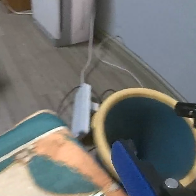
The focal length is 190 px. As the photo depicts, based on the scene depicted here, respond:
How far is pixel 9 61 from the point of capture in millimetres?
901

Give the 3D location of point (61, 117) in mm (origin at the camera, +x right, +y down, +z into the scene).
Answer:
(-132, 74, 712)

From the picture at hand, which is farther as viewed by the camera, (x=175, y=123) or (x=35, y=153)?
(x=175, y=123)

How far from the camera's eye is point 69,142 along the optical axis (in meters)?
0.37

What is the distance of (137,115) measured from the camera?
0.52 m

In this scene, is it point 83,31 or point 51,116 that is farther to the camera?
point 83,31

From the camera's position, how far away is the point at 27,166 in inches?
12.53

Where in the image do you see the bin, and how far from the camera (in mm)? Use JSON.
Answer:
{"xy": [148, 96], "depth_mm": 484}

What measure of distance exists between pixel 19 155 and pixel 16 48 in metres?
0.82

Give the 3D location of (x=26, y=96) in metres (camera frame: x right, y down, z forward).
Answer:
(-0.290, -0.003, 0.752)

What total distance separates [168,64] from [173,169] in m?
0.49

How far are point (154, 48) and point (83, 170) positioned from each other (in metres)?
0.68

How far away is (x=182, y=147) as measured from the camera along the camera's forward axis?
0.45m

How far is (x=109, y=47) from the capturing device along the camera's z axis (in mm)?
1088

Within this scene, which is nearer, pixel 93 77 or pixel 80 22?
pixel 93 77

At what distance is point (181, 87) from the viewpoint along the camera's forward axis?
0.79m

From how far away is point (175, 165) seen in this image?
0.46 metres

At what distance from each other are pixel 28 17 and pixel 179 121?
129.0 cm
